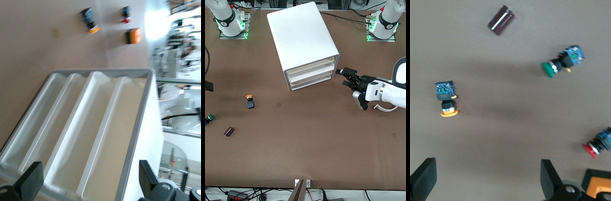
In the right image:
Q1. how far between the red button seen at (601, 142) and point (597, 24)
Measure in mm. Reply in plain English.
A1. The vector from the red button seen at (601, 142) to point (597, 24) has a length of 265 mm.

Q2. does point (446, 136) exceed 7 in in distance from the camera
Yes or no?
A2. Yes

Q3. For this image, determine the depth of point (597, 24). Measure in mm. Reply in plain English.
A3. The range from the camera to point (597, 24) is 368 mm.

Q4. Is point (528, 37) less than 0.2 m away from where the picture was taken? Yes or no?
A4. No

